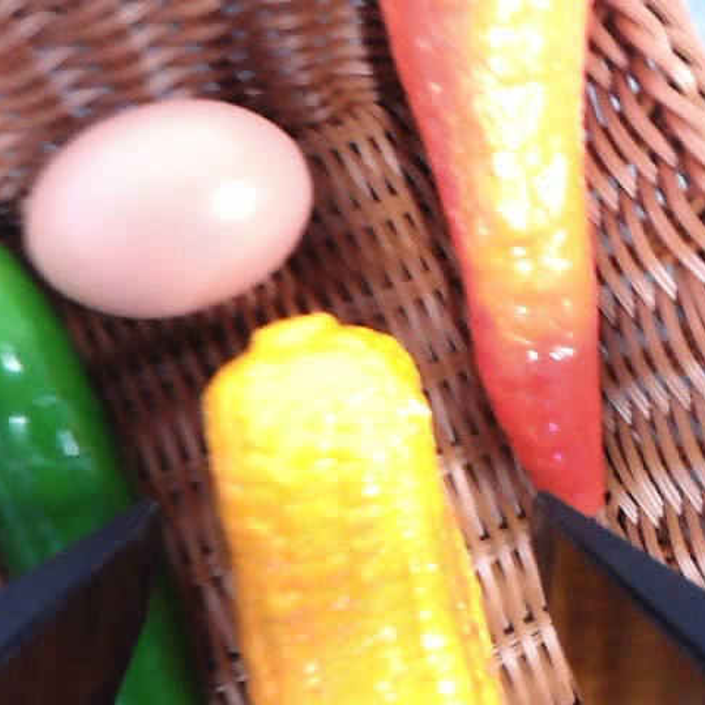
- the carrot seen at <514, 235> to the corn seen at <338, 514> straight line: 6.3 cm
- the egg seen at <169, 206> depth estimate: 13.0 cm
- the egg seen at <169, 206> grip opening: 4.2 cm
